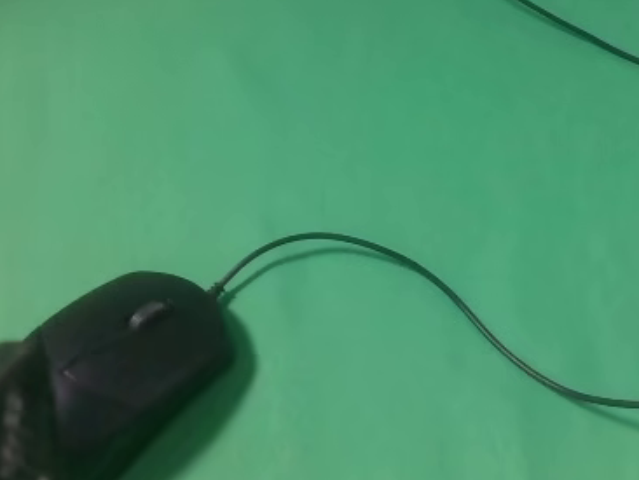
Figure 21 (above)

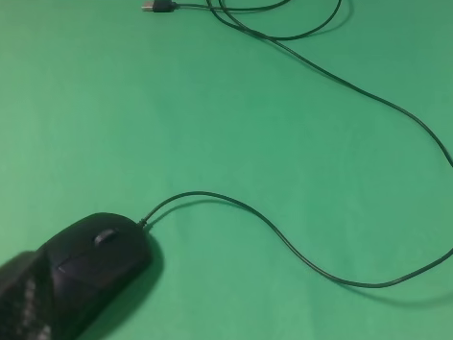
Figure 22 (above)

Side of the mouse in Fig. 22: left.
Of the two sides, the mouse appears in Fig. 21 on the left.
